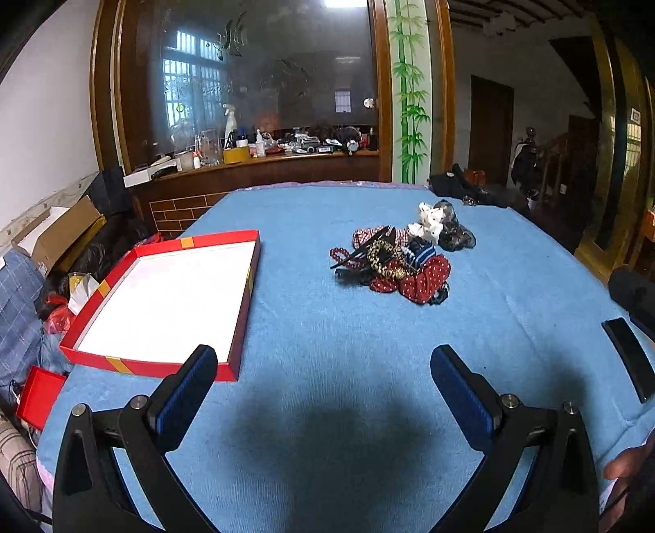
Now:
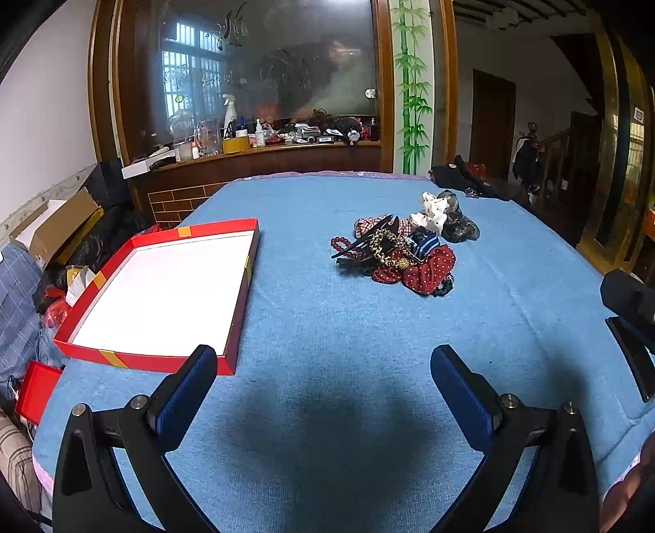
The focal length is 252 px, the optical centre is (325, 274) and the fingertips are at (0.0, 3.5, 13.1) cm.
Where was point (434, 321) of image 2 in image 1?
[430, 329]
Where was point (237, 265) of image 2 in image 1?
[238, 276]
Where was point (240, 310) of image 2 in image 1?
[243, 319]
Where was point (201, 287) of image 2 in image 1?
[204, 297]
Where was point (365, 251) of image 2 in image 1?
[363, 261]
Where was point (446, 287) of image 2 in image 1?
[442, 295]
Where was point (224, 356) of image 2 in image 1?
[227, 364]
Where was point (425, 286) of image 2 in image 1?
[421, 295]
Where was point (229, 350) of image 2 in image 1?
[232, 357]
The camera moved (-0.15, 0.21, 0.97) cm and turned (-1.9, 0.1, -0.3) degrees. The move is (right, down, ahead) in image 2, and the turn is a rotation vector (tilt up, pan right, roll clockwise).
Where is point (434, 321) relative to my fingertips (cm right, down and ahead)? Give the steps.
Match in image 1: (430, 329)
Lens distortion: small
Corrected for the turn = (430, 329) rotated by (1.9, -0.1, 0.3) degrees = (429, 321)
Parallax in x = 429 - 434 = -5 px, too small to triangulate
Estimated depth ≈ 24.5 cm
Right of the camera ≈ 11.5 cm
Down from the camera ≈ 4.9 cm
Offset = (right, down, depth) - fingertips = (11.5, 4.9, 24.5) - (0.0, 3.5, 13.1) = (11.5, 1.4, 11.4) cm
Between the fingers? no
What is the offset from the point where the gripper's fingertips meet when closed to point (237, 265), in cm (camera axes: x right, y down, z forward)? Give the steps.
Match in image 1: (238, 276)
Lens distortion: small
Corrected for the turn = (238, 276) rotated by (1.9, -0.1, 0.3) degrees = (237, 267)
Parallax in y = 267 - 265 = 2 px, too small to triangulate
Estimated depth ≈ 32.6 cm
Right of the camera ≈ -11.9 cm
Down from the camera ≈ -1.2 cm
Offset = (right, down, depth) - fingertips = (-11.9, -1.2, 32.6) - (0.0, 3.5, 13.1) = (-11.9, -4.7, 19.5) cm
Between the fingers? no
